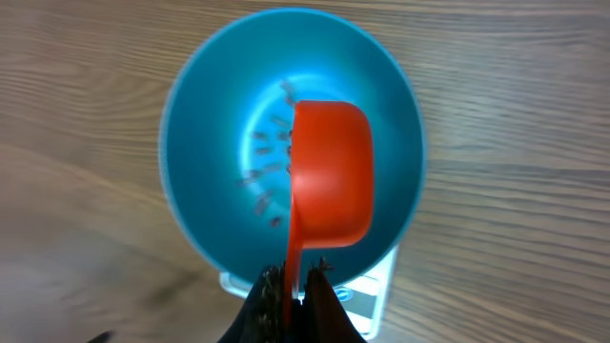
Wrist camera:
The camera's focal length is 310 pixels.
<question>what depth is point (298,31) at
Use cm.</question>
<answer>It's 18.3 centimetres away.</answer>
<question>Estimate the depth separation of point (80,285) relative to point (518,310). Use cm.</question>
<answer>It's 15.9 centimetres deeper.</answer>
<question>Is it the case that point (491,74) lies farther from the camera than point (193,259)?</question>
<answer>No</answer>
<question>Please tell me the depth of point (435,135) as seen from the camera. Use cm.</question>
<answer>Approximately 24.6 centimetres.</answer>
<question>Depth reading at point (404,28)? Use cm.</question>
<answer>Approximately 24.7 centimetres.</answer>
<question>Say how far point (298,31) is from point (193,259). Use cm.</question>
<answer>Around 26.0 centimetres.</answer>
